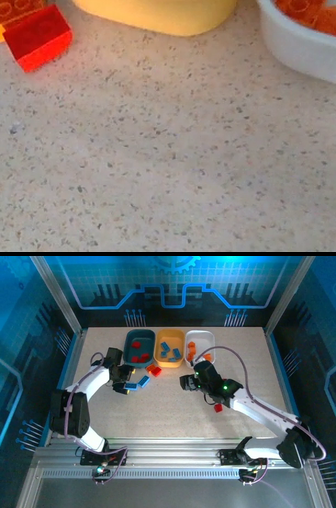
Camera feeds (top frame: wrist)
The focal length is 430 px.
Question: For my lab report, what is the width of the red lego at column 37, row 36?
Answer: Roughly 1.9 in.

